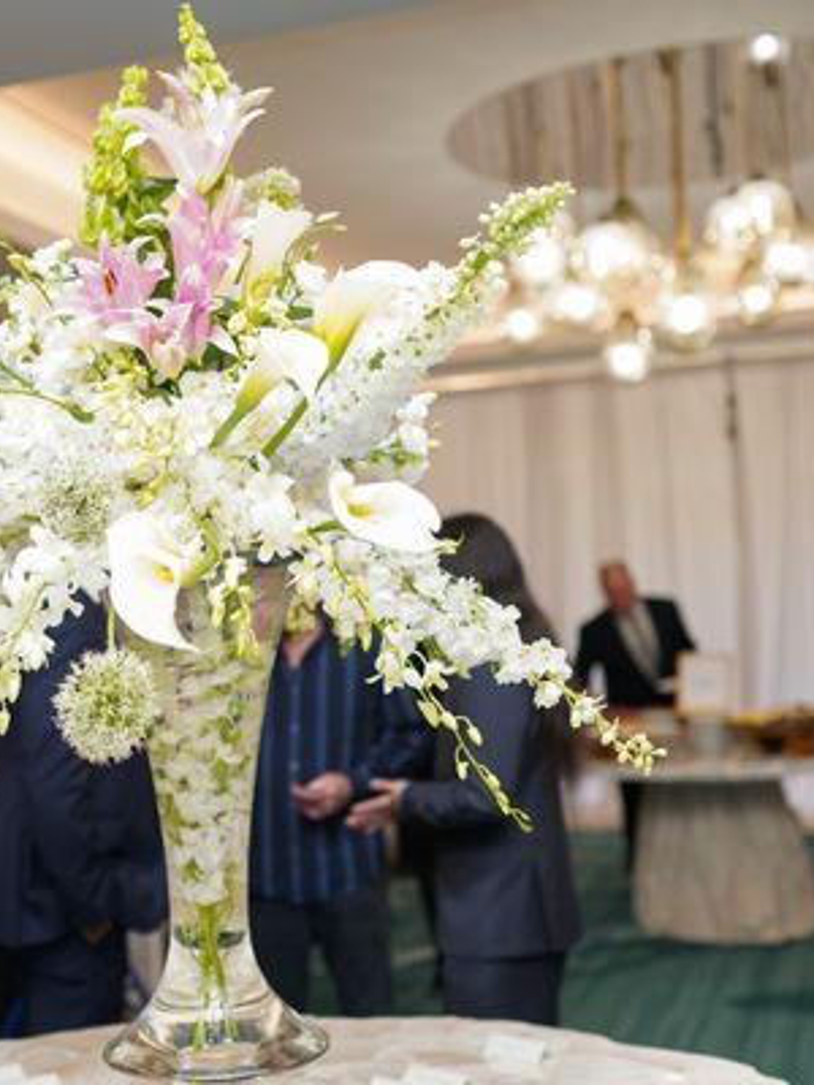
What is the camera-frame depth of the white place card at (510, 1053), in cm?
163.2
